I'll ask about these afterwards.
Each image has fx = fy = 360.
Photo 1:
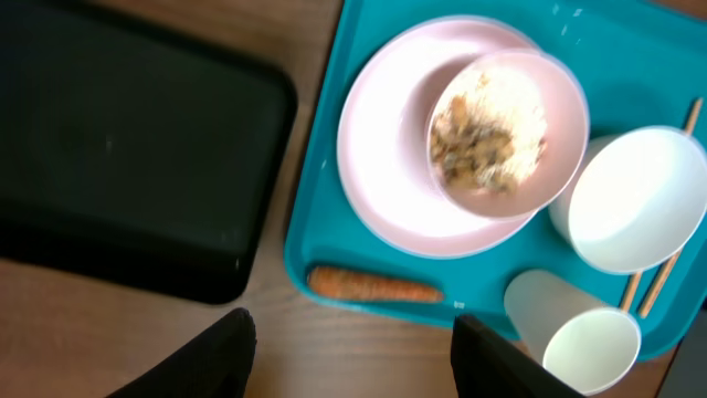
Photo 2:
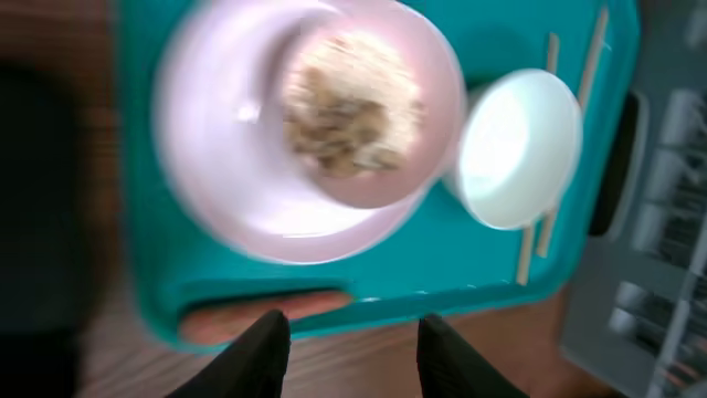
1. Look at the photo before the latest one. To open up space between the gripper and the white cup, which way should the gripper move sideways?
left
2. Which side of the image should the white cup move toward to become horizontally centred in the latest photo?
left
